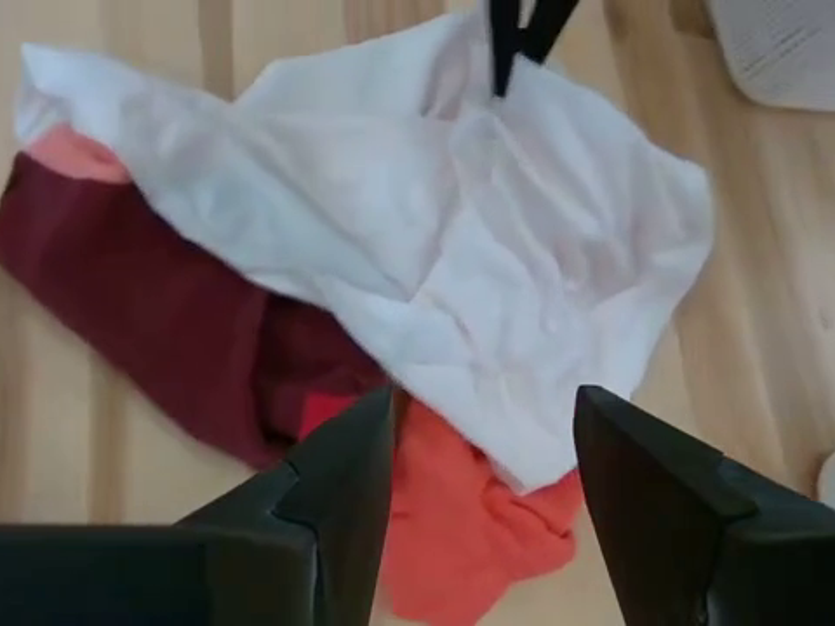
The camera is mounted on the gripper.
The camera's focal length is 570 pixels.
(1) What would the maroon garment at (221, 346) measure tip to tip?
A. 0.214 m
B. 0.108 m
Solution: B
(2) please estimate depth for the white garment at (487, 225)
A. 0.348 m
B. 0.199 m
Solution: B
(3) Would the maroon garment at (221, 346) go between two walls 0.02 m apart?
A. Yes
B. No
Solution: B
